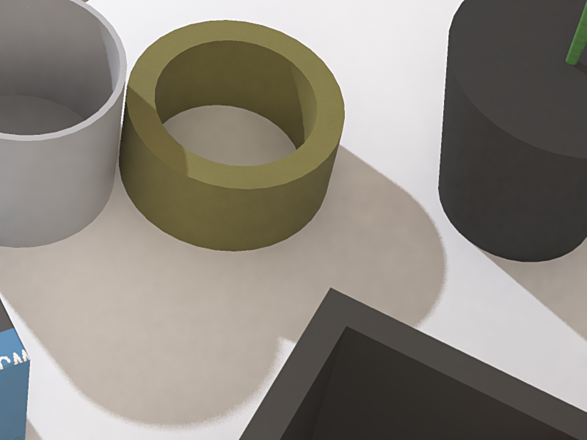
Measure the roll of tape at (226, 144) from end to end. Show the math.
Real size ≈ 11.2 cm
Edges: (205, 247), (252, 22)
Apparent size = √((252 − 205)² + (247 − 22)²) = 230 px
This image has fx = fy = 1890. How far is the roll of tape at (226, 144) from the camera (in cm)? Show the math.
Distance from the camera = focal length × real size / apparent size = 1890 × 11.2 / 230 = 92.0 cm
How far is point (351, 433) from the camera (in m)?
0.771
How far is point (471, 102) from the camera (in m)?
0.823
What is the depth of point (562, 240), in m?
0.886
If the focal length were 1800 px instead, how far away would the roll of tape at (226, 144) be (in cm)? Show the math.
Distance from the camera = focal length × real size / apparent size = 1800 × 11.2 / 230 = 87.7 cm
